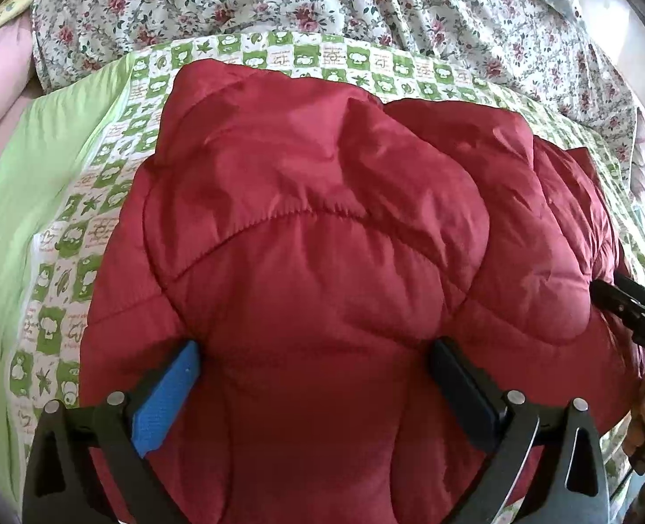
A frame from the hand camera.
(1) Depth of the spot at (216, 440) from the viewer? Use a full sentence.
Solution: Seen from the camera, the spot at (216, 440) lies at a depth of 82 millimetres.
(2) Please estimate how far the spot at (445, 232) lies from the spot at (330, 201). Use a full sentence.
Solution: The spot at (330, 201) lies at a distance from the spot at (445, 232) of about 52 millimetres.
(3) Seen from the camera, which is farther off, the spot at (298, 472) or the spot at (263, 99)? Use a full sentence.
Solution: Comparing the spot at (298, 472) with the spot at (263, 99), the object at greater depth is the spot at (263, 99).
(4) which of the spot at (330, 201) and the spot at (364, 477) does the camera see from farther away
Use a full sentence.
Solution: Comparing how far the spot at (330, 201) and the spot at (364, 477) are from the camera, the farther is the spot at (330, 201).
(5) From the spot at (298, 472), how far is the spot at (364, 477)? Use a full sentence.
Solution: The Euclidean distance from the spot at (298, 472) to the spot at (364, 477) measures 25 millimetres.
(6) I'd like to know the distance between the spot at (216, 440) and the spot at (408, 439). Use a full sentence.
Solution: The spot at (216, 440) and the spot at (408, 439) sit about 74 millimetres from each other.
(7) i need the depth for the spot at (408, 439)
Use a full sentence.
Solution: The photo places the spot at (408, 439) at a depth of 85 millimetres.
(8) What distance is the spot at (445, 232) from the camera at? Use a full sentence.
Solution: The camera is separated from the spot at (445, 232) by 111 millimetres.
